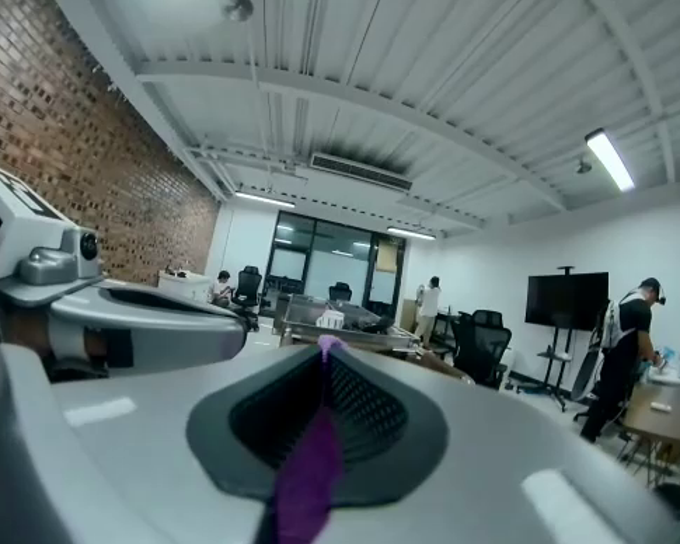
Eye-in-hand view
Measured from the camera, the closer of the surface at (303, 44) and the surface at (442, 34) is the surface at (442, 34).
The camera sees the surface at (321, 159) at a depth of 2.6 m.
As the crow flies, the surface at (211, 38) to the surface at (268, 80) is 0.7 m.
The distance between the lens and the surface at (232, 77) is 1.2 m.
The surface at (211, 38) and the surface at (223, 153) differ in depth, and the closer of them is the surface at (211, 38).
